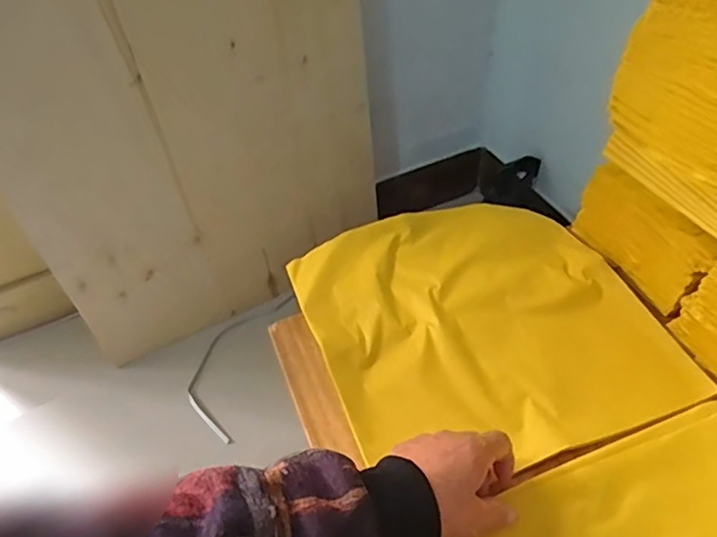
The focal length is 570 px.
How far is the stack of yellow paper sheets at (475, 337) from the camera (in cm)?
54.2
